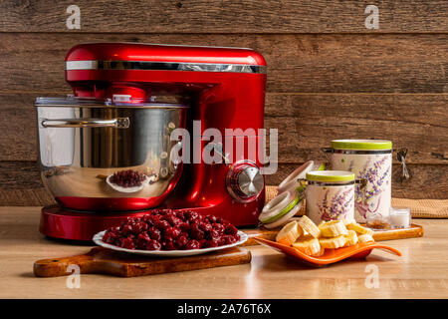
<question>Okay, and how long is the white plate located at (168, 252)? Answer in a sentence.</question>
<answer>From one end to the other, the white plate located at (168, 252) is roughly 0.23 metres.</answer>
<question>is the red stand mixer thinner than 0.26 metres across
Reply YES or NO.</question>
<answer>NO</answer>
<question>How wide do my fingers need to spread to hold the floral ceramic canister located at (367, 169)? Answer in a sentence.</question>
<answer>For the floral ceramic canister located at (367, 169), the width is 0.10 metres.</answer>
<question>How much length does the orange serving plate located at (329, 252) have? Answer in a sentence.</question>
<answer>The longest side of the orange serving plate located at (329, 252) is approximately 0.22 metres.</answer>
